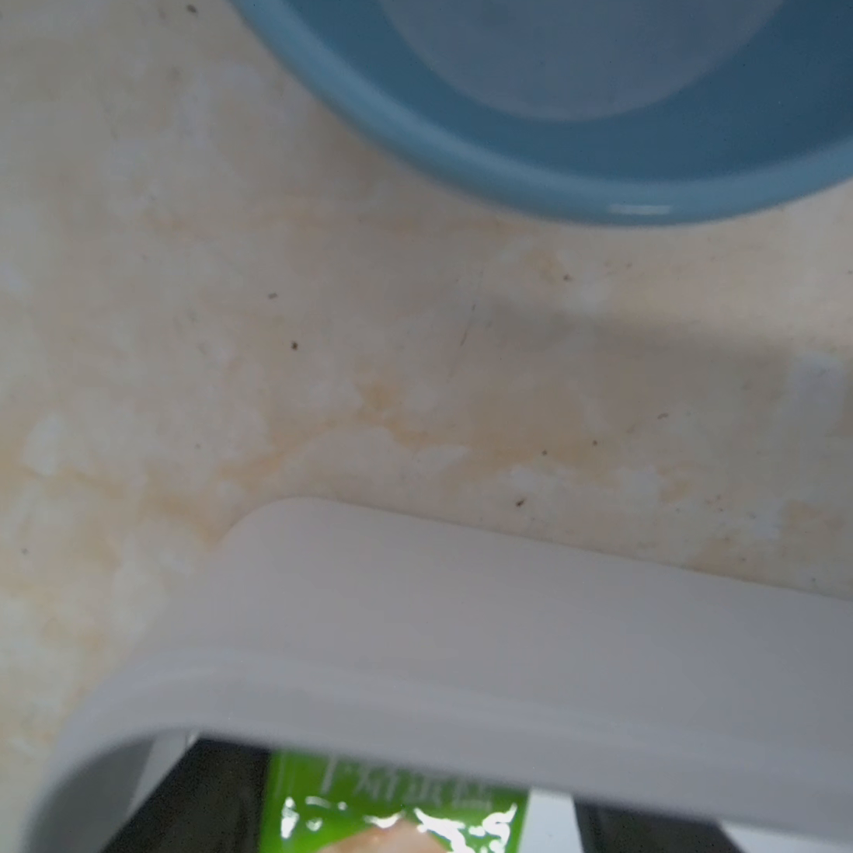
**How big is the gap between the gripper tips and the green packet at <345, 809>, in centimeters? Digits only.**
1.8

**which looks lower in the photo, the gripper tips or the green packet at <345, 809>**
the green packet at <345, 809>

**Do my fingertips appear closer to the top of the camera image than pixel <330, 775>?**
yes

